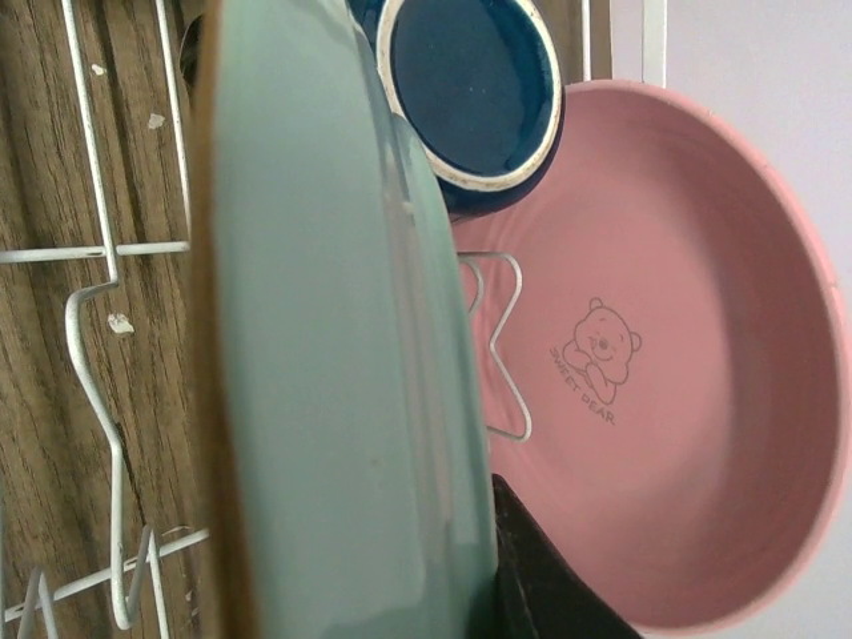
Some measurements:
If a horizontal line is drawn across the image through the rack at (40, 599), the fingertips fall above it.
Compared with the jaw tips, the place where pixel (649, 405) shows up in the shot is higher.
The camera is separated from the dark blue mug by 16 centimeters.
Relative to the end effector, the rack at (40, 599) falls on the left.
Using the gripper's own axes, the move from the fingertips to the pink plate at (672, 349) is 9 centimeters right, 2 centimeters down and 10 centimeters forward.
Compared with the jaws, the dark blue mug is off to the right.
